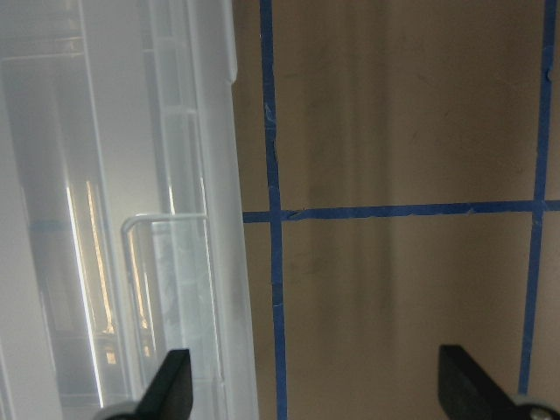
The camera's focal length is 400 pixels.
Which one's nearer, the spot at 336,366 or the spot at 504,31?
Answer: The spot at 504,31
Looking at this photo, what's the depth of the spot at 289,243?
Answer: 0.366m
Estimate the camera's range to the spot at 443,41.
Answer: 0.336m
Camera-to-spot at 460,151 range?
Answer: 0.353m
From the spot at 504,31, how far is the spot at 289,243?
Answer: 0.256m
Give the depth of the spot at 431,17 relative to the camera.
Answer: 0.333m
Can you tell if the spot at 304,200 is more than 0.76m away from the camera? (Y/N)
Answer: N
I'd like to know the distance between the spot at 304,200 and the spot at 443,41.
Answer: 0.176m
